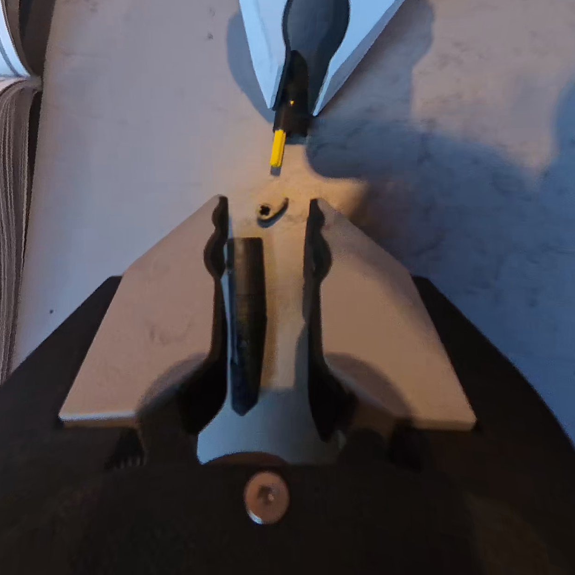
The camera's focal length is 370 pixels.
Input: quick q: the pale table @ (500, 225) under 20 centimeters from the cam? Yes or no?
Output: yes
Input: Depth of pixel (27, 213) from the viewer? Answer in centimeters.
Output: Pixel (27, 213) sits about 16.1 centimeters away.
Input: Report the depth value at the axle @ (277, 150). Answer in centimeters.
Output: Depth: 15.4 centimeters.
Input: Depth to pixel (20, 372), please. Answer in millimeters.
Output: About 71 millimeters from the camera.
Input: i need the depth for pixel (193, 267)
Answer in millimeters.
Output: Roughly 96 millimeters.
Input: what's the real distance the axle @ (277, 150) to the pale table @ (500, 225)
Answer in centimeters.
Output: About 10.1 centimeters apart.
